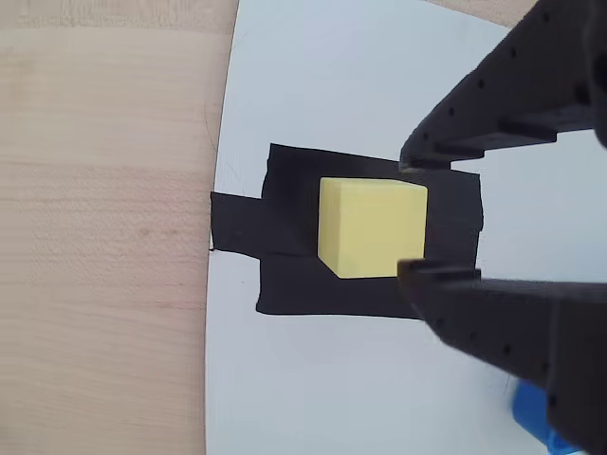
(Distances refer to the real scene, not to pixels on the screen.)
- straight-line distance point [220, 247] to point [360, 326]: 11.1cm
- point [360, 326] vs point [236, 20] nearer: Point [236, 20]
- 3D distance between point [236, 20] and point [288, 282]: 16.4cm
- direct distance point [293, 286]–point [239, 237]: 5.0cm
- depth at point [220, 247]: 21.8cm
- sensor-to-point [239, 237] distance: 21.8cm
